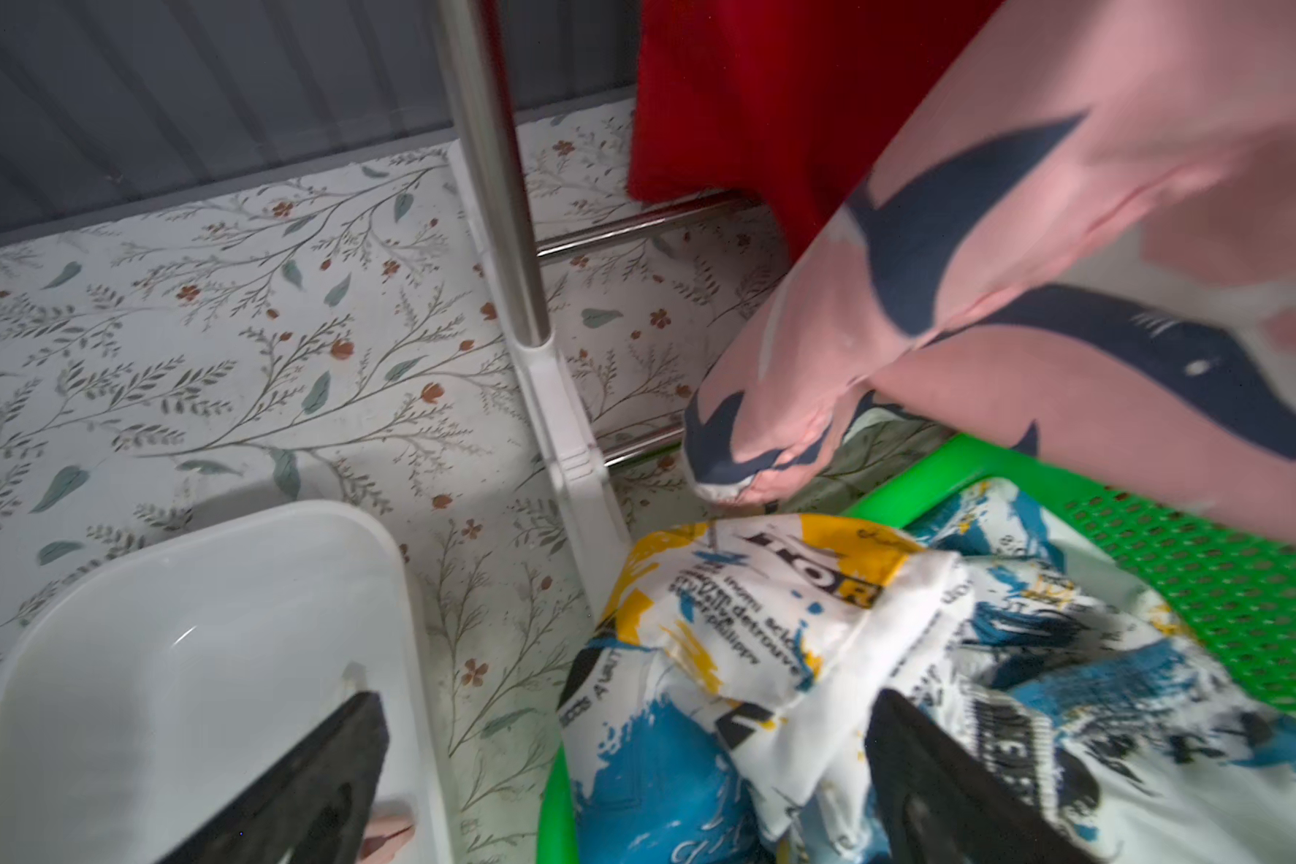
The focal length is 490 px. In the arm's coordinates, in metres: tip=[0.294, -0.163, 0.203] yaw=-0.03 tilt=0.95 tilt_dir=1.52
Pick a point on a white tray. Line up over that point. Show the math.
White tray: pixel (207, 646)
Where the gripper would land: (617, 713)
Gap right in the picture ≈ -0.216 m
Gap up in the picture ≈ 0.029 m
Picture right, in the arm's axes = (cos(yaw), sin(yaw)) = (cos(-0.03), sin(-0.03)) = (1.000, -0.030)
Picture up, in the arm's axes = (-sin(yaw), cos(yaw)) = (0.030, 1.000)
Move = gap right × picture right + gap up × picture up = -0.216 × (1.000, -0.030) + 0.029 × (0.030, 1.000) = (-0.215, 0.035) m
New position = tip + move = (0.294, -0.163) + (-0.215, 0.035) = (0.079, -0.128) m
Length of the move = √((-0.215)² + 0.035²) = 0.218 m
Already lined up (within 0.02 m)? 0.218 ≥ 0.02, so no
